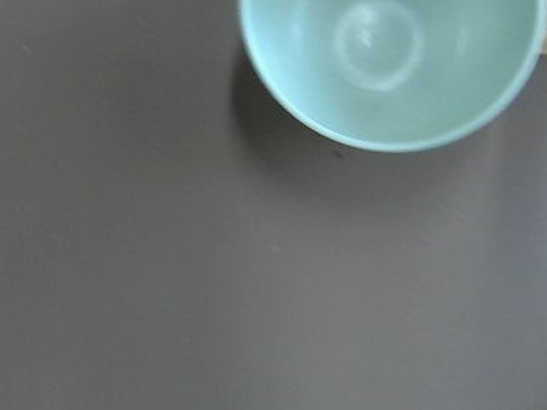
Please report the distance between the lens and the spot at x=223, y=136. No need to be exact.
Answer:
13 inches
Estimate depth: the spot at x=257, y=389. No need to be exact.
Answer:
13 inches
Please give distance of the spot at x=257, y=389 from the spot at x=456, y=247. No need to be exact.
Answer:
5 inches
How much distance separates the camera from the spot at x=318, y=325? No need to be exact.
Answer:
13 inches
